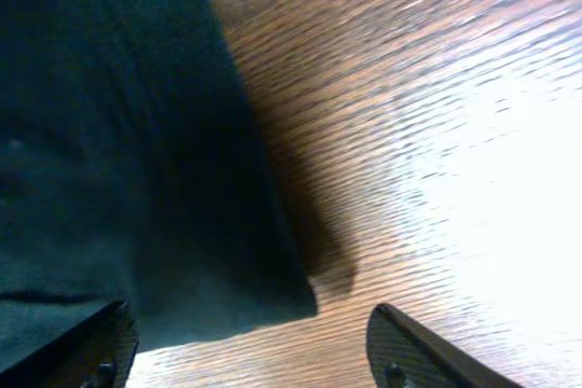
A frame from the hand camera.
- left-right and up-down from the gripper's centerline to the black fabric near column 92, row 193: Left: 43 mm, then up: 31 mm
- the black fabric depth value: 96 mm
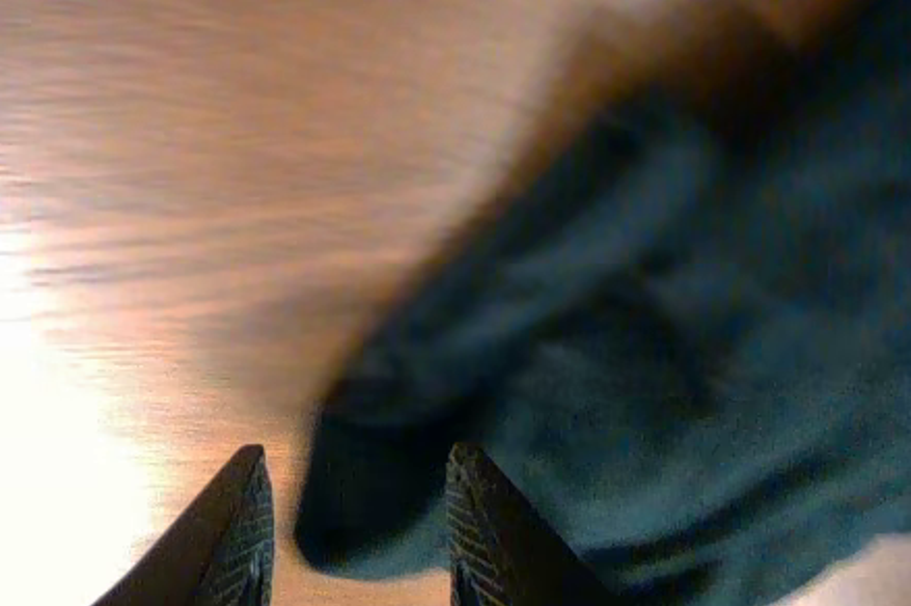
- the garment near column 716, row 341 depth value: 173 mm
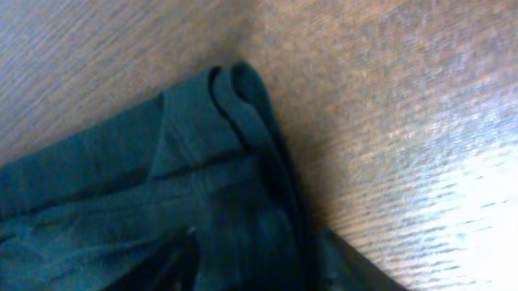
- the garment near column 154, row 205 depth value: 110 mm
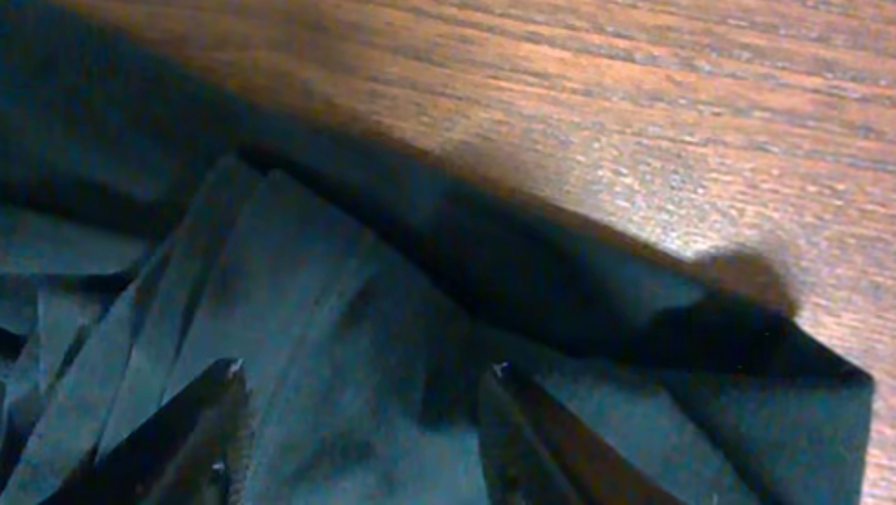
- the garment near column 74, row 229 depth value: 124 mm
